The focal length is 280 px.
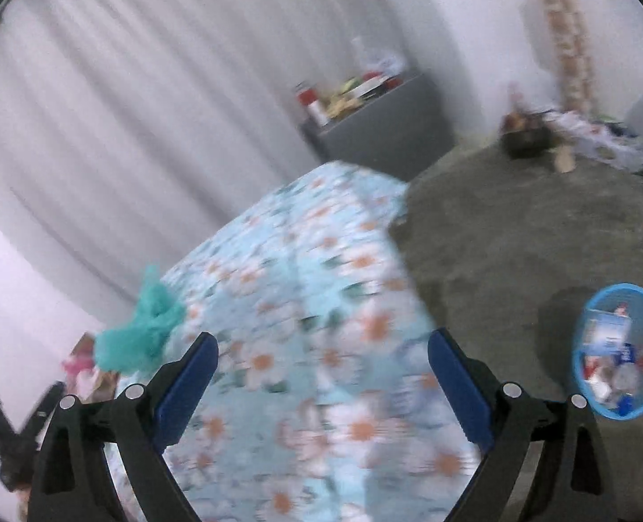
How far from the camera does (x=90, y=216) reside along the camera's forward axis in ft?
3.336

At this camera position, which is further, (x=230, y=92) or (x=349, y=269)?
(x=230, y=92)

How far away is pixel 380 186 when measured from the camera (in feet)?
1.934

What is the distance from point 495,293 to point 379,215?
40.5 centimetres

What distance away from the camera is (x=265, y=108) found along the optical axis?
39.57 inches

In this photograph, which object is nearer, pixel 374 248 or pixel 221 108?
pixel 374 248

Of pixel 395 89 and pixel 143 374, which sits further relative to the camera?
pixel 395 89

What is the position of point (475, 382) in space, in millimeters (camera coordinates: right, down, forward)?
(48, 38, 70)

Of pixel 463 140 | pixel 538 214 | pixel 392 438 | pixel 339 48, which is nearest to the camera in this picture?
pixel 392 438

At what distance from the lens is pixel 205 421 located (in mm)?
264

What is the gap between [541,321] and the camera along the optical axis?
1.708 feet

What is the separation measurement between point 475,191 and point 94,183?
1.680 metres

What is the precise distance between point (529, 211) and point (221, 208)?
4.248 feet

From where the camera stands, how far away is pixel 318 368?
24.6 cm

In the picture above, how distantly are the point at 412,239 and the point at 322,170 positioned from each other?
0.532 meters

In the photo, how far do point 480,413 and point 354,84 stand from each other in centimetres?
121.7

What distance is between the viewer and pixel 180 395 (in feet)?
0.232

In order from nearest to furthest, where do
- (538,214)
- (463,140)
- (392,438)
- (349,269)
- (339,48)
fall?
1. (392,438)
2. (349,269)
3. (538,214)
4. (339,48)
5. (463,140)

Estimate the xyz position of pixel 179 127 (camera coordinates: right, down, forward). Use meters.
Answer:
(-0.591, -0.554, 0.934)

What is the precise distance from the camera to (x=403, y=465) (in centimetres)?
15.3

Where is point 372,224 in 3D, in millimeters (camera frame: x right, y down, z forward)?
(66, -48, 351)

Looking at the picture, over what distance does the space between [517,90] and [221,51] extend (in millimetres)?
1272

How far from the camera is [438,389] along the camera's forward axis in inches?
7.09
